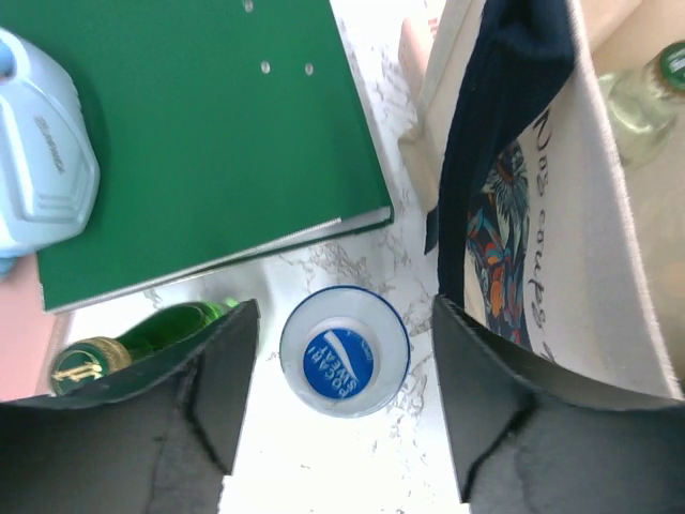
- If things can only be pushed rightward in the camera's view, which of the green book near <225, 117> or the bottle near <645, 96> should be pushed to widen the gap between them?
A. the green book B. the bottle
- B.
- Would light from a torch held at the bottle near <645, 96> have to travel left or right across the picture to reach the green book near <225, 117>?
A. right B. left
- B.
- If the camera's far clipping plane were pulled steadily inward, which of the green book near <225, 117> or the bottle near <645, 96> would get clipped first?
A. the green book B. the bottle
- A.
